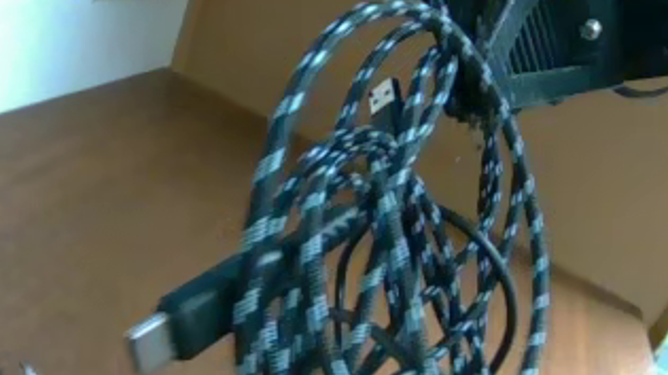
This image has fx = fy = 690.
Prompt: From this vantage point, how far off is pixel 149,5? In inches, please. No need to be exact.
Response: 37 inches

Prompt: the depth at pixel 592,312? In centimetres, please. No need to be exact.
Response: 89 centimetres

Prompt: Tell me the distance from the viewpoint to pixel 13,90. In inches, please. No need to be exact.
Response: 31 inches

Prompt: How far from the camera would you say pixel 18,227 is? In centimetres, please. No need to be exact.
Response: 61 centimetres

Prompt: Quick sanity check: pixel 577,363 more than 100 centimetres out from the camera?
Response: No

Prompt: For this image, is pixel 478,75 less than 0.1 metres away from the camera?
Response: No

